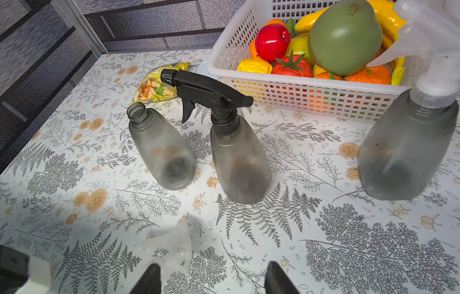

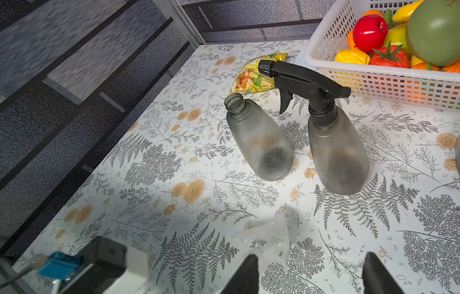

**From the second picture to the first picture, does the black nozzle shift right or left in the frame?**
left

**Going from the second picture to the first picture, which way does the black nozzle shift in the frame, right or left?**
left

